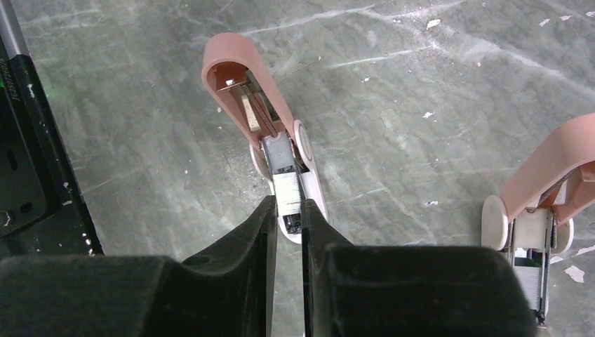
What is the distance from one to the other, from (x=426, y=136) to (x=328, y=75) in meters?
0.064

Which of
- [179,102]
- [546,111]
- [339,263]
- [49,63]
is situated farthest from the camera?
[49,63]

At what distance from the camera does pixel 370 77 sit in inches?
6.63

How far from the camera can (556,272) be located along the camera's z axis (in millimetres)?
150

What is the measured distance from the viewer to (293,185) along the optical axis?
15.4 centimetres

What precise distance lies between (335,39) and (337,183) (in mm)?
82

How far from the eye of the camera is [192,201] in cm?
19.2

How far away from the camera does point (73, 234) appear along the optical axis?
210 millimetres

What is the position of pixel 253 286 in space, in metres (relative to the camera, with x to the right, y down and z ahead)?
(-0.012, 0.028, 0.072)

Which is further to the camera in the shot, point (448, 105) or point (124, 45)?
point (124, 45)

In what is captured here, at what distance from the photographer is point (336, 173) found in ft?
0.567

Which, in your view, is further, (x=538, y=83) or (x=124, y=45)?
(x=124, y=45)

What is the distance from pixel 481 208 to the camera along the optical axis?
0.157 meters

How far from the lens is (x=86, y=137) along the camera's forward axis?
0.210 metres

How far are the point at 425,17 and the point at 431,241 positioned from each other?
4.71 inches

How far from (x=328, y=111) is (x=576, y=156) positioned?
0.363 feet

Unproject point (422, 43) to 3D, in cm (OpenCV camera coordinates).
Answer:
(6.4, -6.6, 16.3)
